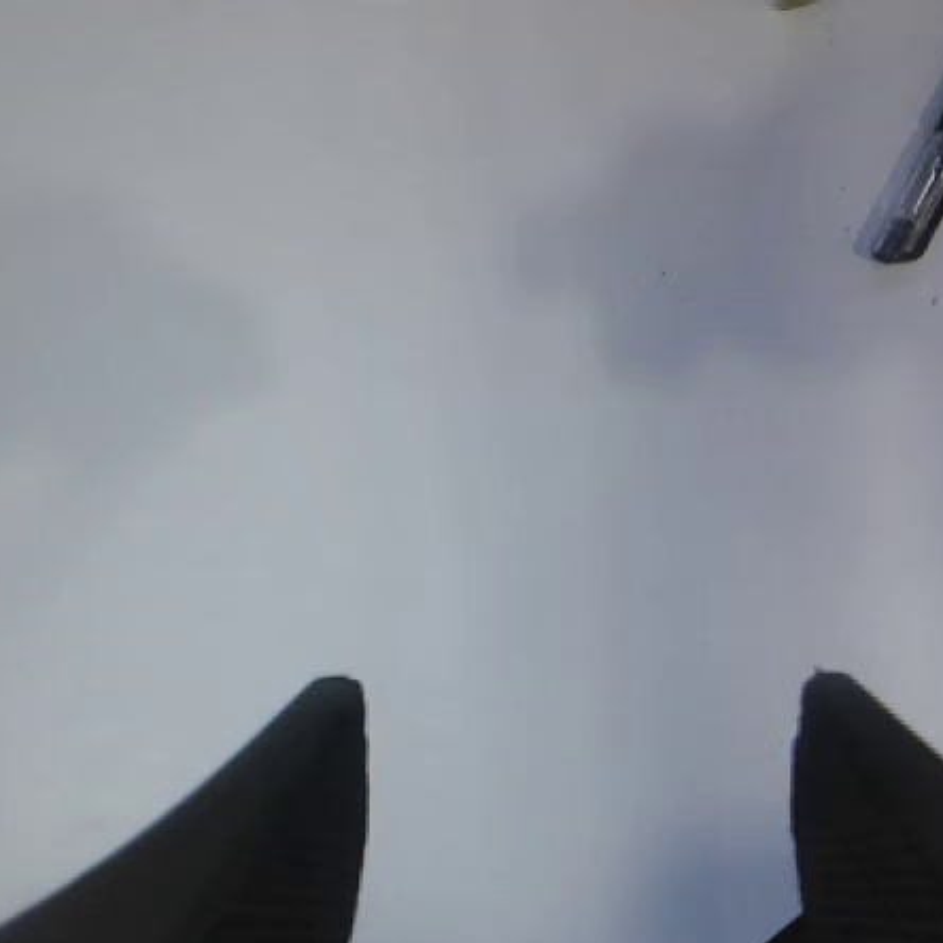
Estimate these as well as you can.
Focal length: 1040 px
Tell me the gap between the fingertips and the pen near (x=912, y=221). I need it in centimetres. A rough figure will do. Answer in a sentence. The gap between the jaw tips and the pen near (x=912, y=221) is about 21 centimetres.
